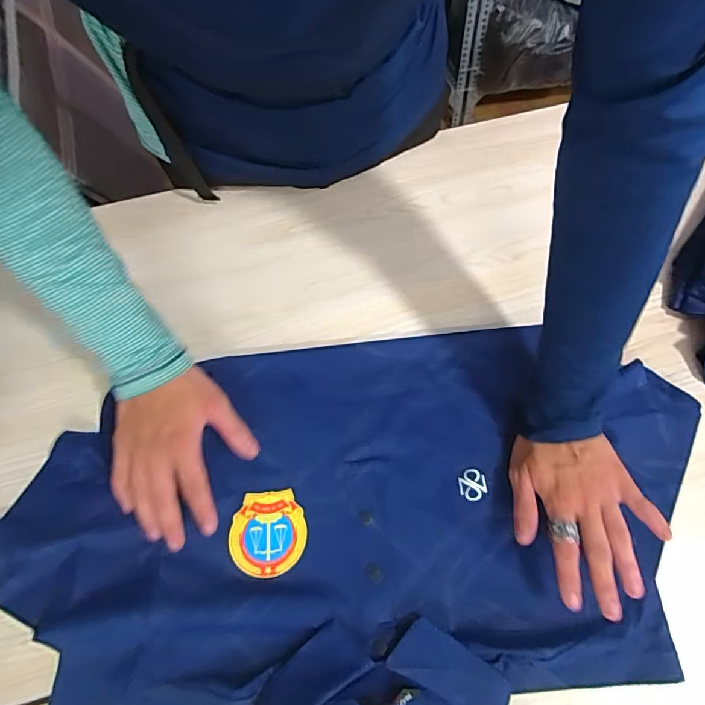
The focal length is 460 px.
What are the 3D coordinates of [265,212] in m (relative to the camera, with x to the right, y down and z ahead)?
(-0.106, -0.174, 0.582)

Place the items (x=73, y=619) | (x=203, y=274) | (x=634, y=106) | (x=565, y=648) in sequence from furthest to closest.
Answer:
(x=203, y=274) → (x=73, y=619) → (x=565, y=648) → (x=634, y=106)

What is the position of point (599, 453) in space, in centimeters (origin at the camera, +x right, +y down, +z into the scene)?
(22.4, 9.1, 39.9)

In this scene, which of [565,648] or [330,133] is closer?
[565,648]

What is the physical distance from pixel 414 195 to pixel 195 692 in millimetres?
560

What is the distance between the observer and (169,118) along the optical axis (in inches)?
18.43

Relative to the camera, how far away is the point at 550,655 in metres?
0.374

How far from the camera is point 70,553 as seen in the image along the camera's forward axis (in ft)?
1.497

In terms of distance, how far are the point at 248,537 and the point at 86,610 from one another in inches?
5.85

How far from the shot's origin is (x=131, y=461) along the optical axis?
43.0 cm

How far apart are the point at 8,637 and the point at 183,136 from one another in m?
0.498

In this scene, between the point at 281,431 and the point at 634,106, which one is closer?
the point at 634,106

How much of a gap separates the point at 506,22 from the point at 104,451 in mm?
1419

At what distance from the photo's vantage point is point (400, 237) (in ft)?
1.861

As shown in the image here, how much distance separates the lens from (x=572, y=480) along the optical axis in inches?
15.36

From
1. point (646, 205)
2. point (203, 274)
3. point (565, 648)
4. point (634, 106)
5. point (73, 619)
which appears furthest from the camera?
point (203, 274)

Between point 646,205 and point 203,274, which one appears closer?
point 646,205

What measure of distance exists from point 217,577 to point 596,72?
0.476 metres

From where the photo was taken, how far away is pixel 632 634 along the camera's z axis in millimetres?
374

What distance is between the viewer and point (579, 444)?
402mm

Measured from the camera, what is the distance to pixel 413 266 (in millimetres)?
553

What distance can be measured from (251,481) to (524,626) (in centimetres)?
28.3

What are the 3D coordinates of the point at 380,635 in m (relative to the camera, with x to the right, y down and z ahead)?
(0.025, 0.244, 0.396)
